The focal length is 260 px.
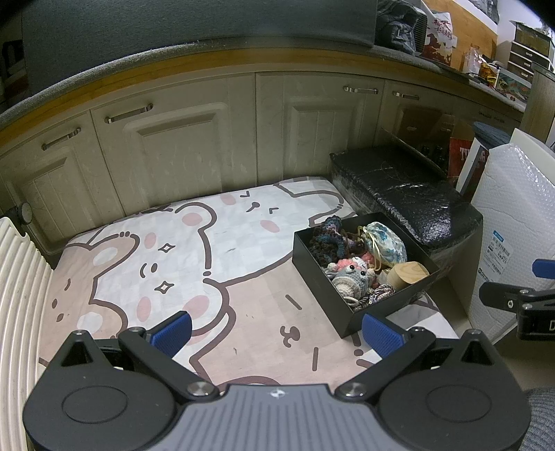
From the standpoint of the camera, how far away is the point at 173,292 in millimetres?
410

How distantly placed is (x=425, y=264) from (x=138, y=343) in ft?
1.459

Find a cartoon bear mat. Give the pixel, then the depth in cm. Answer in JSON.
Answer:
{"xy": [180, 263], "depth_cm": 45.6}

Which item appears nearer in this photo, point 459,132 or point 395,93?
point 395,93

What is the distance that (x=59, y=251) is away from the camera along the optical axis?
51.7 centimetres

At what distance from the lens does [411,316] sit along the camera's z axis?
1.250ft

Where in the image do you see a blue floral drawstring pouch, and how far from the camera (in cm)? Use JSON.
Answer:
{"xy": [385, 240], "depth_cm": 39.6}

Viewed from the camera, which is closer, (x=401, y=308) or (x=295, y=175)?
(x=401, y=308)

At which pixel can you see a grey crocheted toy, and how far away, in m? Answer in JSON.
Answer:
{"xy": [352, 279], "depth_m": 0.340}

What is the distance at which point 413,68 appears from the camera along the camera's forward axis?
0.473m

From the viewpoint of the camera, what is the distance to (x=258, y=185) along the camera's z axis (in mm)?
646

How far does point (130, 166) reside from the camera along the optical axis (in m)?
0.479

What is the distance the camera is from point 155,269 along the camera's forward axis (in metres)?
0.445

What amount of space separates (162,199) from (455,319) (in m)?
0.813

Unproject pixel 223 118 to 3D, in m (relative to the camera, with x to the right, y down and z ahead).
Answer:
(-0.112, -0.284, 0.486)

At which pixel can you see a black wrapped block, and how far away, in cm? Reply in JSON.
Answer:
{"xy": [409, 197], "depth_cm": 48.7}

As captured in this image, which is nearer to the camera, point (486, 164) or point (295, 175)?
point (486, 164)

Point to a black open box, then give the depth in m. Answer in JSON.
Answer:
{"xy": [322, 289], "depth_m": 0.378}

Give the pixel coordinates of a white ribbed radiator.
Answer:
(17,295)

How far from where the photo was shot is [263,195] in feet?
1.977

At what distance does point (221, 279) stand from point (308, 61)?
46.9cm

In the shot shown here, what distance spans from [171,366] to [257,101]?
0.547m

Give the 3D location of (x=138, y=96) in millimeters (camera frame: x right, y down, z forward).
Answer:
(-265, -301, 376)
